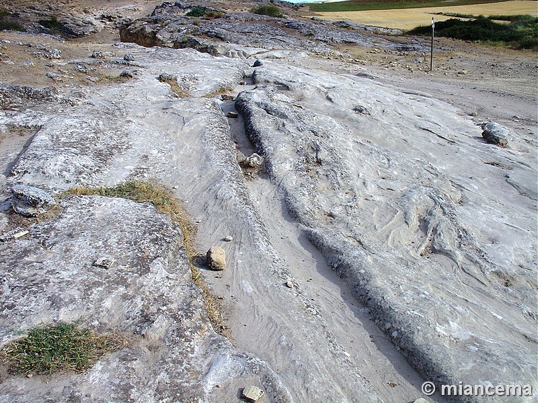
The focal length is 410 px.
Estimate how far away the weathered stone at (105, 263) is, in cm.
550.0
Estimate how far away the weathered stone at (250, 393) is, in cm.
433.2
